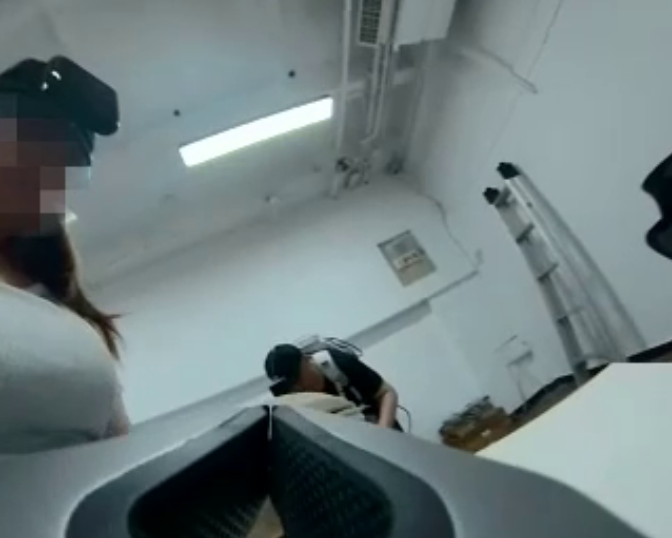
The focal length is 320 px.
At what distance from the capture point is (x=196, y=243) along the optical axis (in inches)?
125.40

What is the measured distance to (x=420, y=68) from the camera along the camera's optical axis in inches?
102.48

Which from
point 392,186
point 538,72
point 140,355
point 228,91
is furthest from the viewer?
point 392,186

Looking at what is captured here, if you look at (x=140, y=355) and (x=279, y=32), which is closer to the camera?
(x=279, y=32)

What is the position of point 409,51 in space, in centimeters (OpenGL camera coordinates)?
(73.3, 193.9, -254.5)

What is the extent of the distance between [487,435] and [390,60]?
3061mm

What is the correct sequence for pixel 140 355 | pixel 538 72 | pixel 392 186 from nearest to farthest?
pixel 538 72
pixel 140 355
pixel 392 186

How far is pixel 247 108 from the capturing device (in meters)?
2.42

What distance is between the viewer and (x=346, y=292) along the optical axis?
3.06 metres

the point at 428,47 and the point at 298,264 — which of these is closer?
the point at 428,47

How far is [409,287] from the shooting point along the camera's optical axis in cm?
310.6

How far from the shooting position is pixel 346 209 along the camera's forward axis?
3.44 m

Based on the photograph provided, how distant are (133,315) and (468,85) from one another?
12.394 feet

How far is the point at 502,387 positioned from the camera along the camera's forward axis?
2.79m

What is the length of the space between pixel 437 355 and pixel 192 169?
2.82 metres

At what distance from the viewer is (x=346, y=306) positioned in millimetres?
3003

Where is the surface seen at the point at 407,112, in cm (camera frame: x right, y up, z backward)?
(77.6, 158.6, -308.3)

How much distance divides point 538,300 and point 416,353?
116.9cm

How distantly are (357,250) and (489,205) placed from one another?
1.32 metres

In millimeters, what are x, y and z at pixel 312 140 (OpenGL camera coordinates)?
(-206, 1279, -3009)

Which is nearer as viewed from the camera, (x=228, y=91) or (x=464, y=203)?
(x=228, y=91)

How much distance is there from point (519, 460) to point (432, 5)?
2523 mm

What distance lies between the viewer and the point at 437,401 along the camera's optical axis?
2724 millimetres
